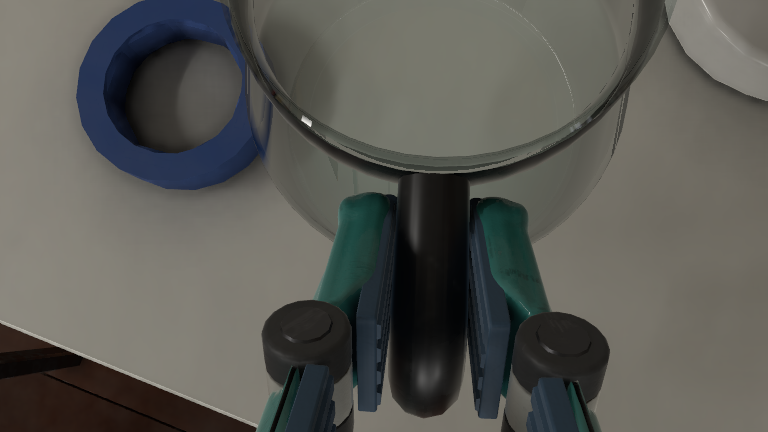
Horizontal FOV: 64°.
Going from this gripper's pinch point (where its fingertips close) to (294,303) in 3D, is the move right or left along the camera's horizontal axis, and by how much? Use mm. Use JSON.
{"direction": "left", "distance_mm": 26}

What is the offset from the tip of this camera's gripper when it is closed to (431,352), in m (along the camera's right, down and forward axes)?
(0.000, 0.015, -0.009)

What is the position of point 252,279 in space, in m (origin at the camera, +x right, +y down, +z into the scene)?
(-0.068, 0.033, 0.319)

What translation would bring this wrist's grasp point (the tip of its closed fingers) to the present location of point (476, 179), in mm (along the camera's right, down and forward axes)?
(10, -21, 1)

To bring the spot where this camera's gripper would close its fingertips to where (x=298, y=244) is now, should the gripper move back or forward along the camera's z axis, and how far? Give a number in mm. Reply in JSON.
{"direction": "forward", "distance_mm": 186}

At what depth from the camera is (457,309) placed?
0.420ft

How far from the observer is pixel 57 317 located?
0.321 meters

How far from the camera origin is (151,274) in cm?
32.2

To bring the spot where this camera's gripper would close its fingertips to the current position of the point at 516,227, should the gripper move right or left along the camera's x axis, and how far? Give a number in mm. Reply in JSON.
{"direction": "right", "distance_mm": 18}

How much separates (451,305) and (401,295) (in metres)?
0.011

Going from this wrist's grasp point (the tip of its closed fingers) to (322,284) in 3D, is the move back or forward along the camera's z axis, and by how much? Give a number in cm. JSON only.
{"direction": "back", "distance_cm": 2.1}

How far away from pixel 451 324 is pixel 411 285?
0.011m

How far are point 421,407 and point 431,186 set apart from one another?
0.161ft

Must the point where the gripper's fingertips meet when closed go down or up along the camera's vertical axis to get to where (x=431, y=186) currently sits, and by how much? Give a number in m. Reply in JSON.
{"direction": "up", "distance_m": 0.019}

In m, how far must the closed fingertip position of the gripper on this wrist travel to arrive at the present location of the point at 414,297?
0.010

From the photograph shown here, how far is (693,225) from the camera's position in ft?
1.029

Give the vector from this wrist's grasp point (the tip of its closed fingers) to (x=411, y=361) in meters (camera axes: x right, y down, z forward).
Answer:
(-0.004, 0.017, -0.007)

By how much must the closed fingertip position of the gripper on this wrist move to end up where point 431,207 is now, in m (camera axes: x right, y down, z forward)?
(0.000, -0.015, -0.007)

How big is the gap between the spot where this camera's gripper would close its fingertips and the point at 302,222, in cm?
19.5

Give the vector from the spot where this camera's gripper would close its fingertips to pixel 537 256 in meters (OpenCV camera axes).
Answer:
(0.068, 0.008, 0.179)
